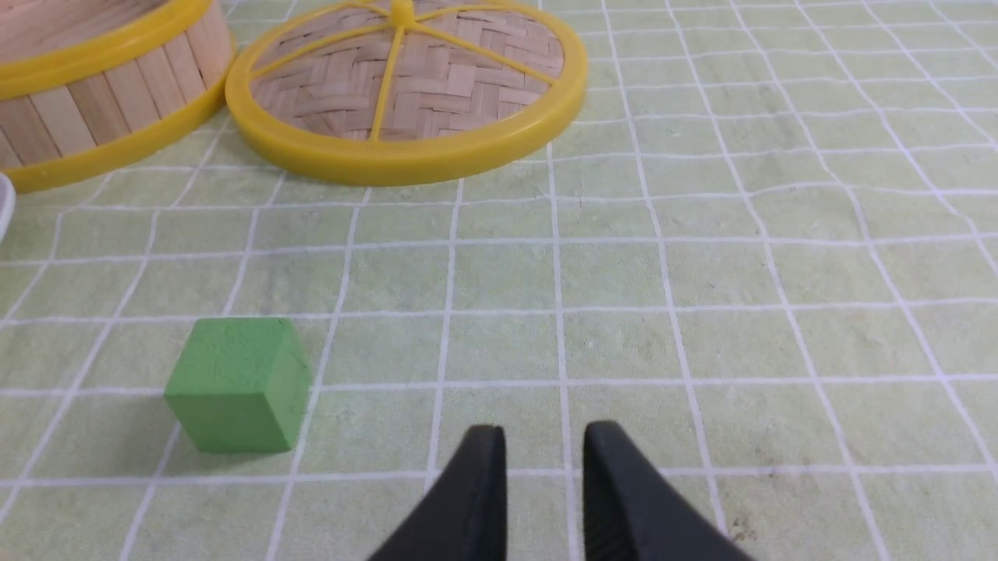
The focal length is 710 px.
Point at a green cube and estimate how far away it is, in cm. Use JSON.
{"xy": [240, 380], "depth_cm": 23.9}
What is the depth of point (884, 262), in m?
0.327
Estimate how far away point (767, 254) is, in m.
0.333
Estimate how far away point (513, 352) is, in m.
0.292
